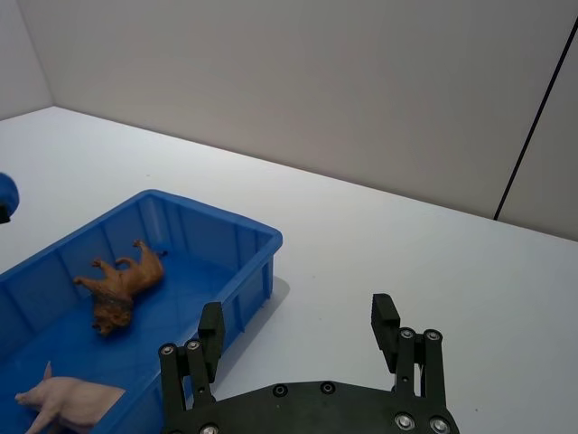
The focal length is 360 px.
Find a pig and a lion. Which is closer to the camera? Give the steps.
Pig: pixel (67, 400), depth ~ 23.8 cm
Lion: pixel (121, 286), depth ~ 33.0 cm
Depths: 23.8 < 33.0
Answer: pig
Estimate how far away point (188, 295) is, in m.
0.36
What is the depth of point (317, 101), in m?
0.52
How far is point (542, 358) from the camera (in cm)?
30.6
